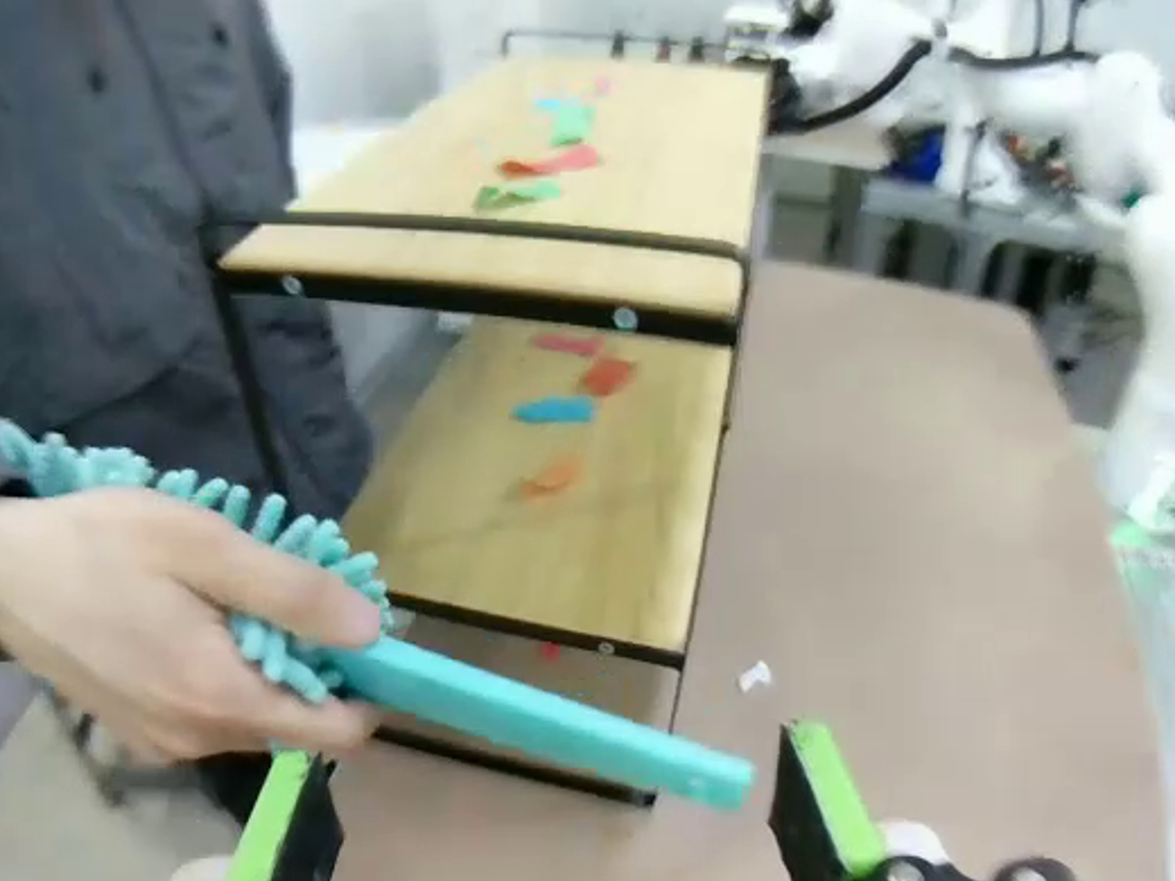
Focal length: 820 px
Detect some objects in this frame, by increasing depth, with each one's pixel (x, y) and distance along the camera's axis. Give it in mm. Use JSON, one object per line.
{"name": "green paper scrap", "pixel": [507, 195], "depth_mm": 336}
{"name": "red paper scrap", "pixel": [581, 156], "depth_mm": 371}
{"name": "green paper scrap", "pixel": [572, 120], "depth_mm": 417}
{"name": "orange paper scrap", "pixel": [561, 473], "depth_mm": 475}
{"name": "red paper scrap", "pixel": [606, 376], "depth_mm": 545}

